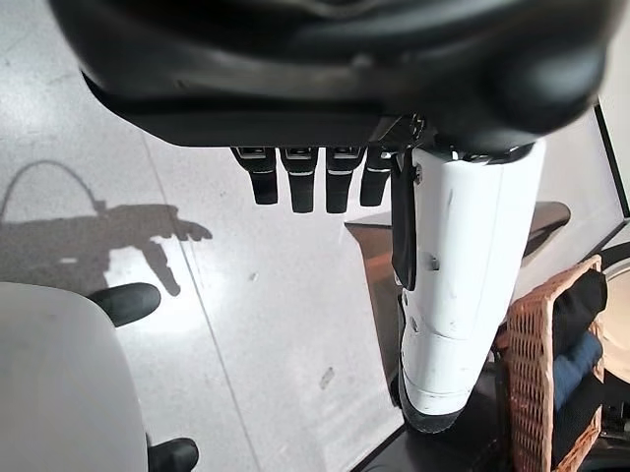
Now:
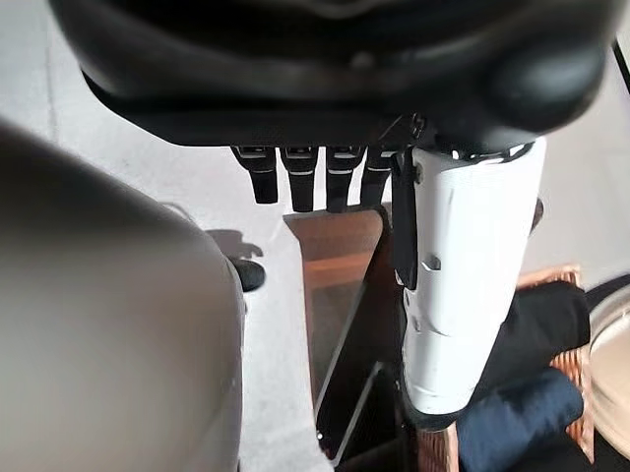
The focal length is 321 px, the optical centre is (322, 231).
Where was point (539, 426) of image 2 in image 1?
[584, 367]
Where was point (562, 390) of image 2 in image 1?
[592, 343]
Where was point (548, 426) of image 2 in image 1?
[588, 367]
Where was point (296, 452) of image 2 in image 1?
[373, 411]
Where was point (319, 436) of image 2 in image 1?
[388, 395]
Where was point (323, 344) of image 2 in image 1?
[385, 325]
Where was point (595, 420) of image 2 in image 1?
[604, 356]
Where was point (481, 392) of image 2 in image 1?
[554, 356]
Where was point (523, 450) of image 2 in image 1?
[576, 388]
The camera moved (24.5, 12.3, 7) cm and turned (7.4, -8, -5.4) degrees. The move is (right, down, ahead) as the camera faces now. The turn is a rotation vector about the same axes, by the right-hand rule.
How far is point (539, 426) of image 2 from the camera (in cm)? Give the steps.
In image 1: (584, 367)
Lens distortion: small
With the camera's turn undone = (584, 367) rotated by (-7.4, 8, 5.4) degrees = (675, 477)
Parallax in x = 675 - 539 = 136 px
Pixels from centre = 675 - 322 = 353 px
Depth = (focal length * move right - pixels from centre * move ahead) / parallax = (321 * 24.5 - 353 * 7) / 136 = (7864.5 - 2471) / 136 = 5393.5 / 136 = 39.7 cm
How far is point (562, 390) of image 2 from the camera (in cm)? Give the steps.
In image 1: (592, 343)
Lens distortion: small
With the camera's turn undone = (592, 343) rotated by (-7.4, 8, 5.4) degrees = (685, 447)
Parallax in x = 685 - 562 = 123 px
Pixels from centre = 685 - 322 = 363 px
Depth = (focal length * move right - pixels from centre * move ahead) / parallax = (321 * 24.5 - 363 * 7) / 123 = (7864.5 - 2541) / 123 = 5323.5 / 123 = 43.3 cm
